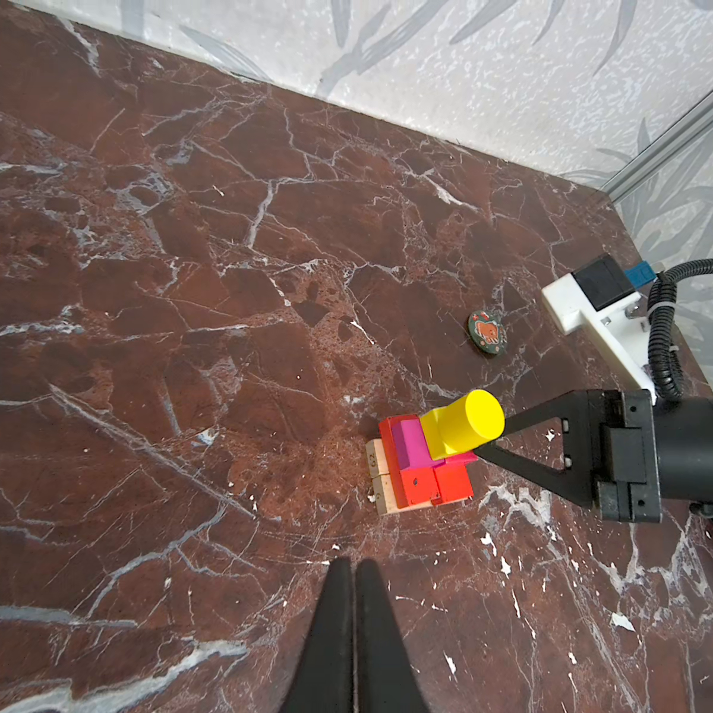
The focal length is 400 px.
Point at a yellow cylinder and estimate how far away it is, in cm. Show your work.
Location: (463, 424)
Edges: (427, 441), (501, 406)
Size in the image = √((501 − 427)² + (441 − 406)²) = 82 px
True size ≈ 5.3 cm
Depth = focal length × true size ÷ size in the image = 400 × 5.3 ÷ 82 = 25.9 cm
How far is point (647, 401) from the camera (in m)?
0.212
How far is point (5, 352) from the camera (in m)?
0.232
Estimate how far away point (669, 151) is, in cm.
69.3
